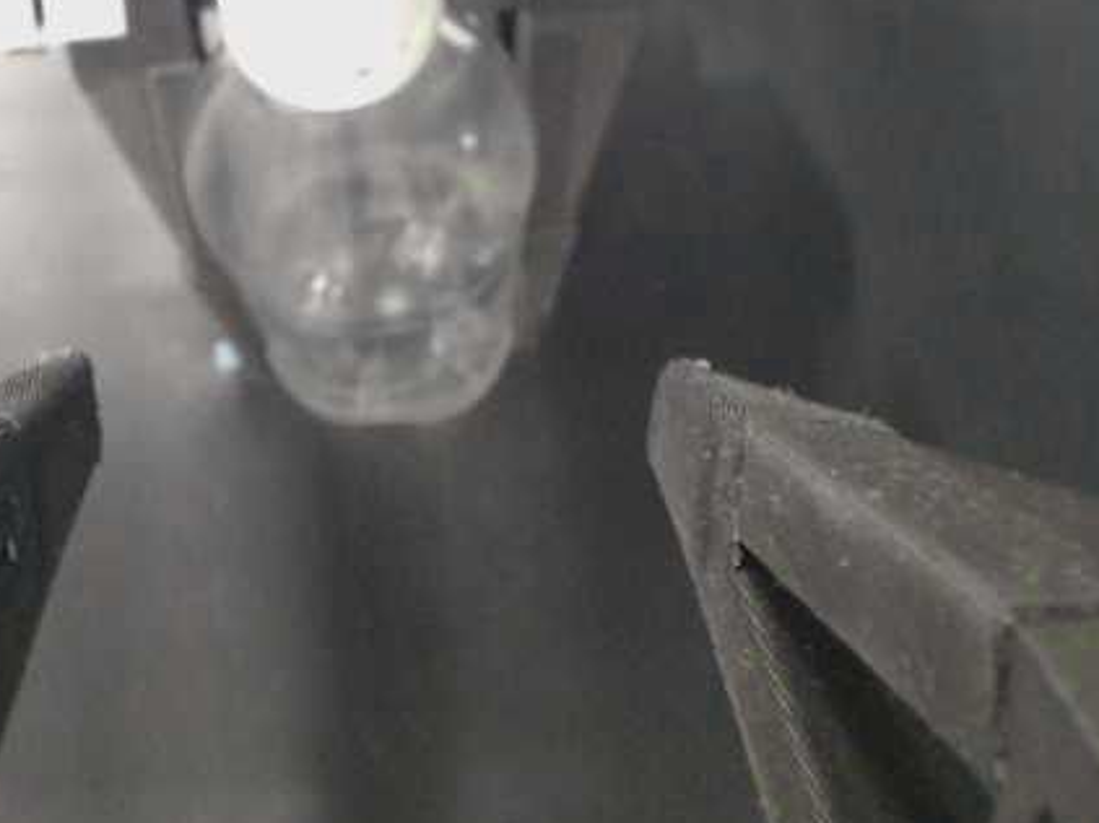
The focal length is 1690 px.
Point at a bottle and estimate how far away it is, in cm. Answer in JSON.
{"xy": [359, 172], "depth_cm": 28.8}
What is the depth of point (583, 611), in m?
0.413
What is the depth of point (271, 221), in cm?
30.1
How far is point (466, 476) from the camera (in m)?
0.424
